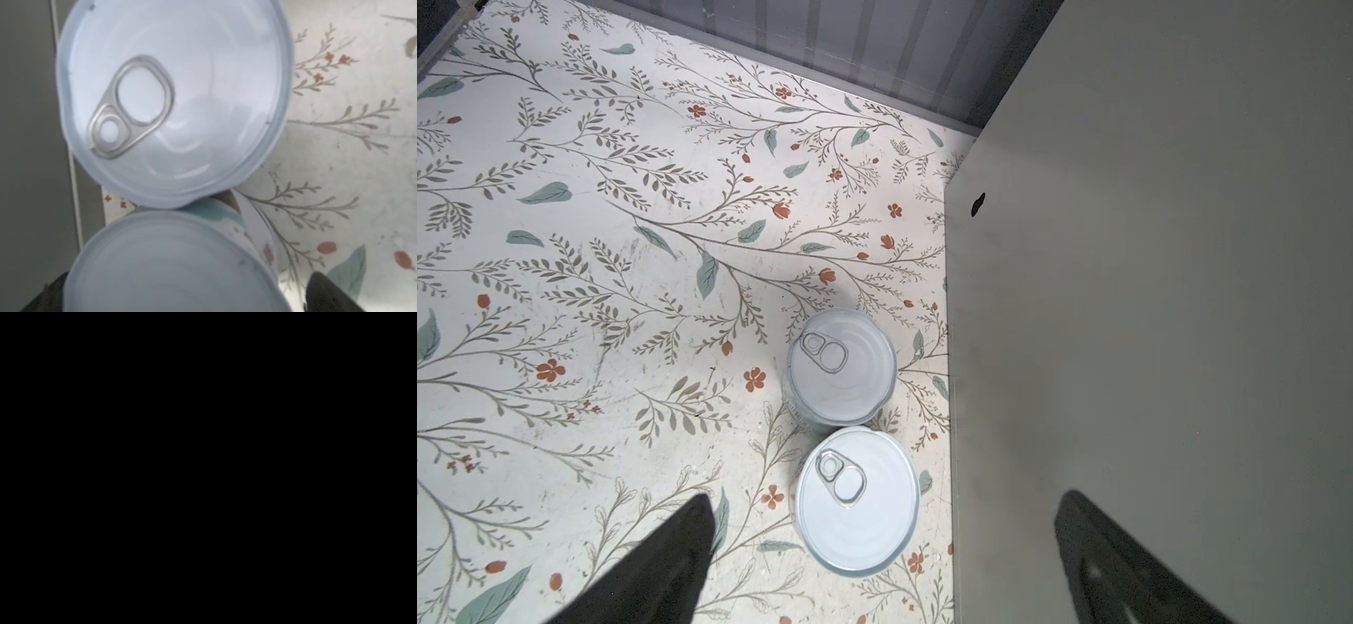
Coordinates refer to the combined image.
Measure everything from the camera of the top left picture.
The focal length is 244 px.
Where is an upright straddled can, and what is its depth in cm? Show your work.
Pixel: (178, 293)
Opposite edges: (64, 290), (279, 290)
Apparent size = 279 - 64 = 215 px
True size ≈ 6.9 cm
Distance from the camera = focal length × true size / apparent size = 244 × 6.9 / 215 = 7.8 cm
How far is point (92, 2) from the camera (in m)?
0.080
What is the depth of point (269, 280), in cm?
6.6
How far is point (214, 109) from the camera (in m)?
0.072
